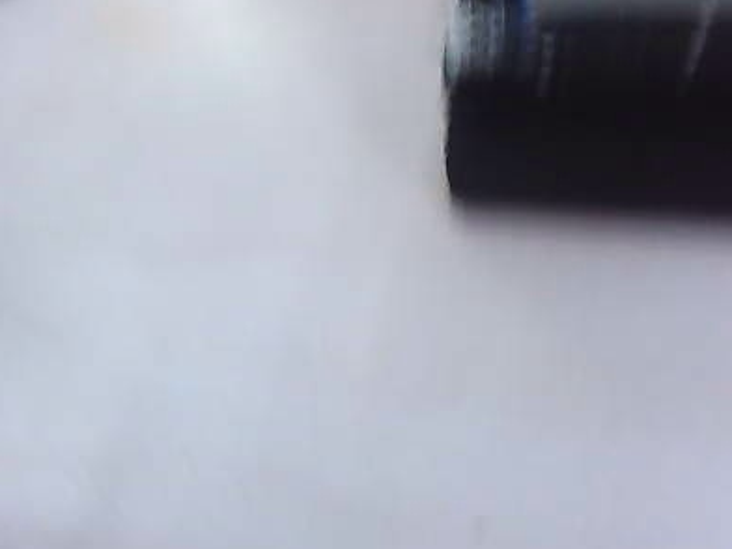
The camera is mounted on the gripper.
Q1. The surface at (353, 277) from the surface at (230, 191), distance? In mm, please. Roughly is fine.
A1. 55 mm

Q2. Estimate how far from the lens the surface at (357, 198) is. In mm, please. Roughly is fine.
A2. 247 mm

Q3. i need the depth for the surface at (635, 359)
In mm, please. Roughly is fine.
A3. 201 mm

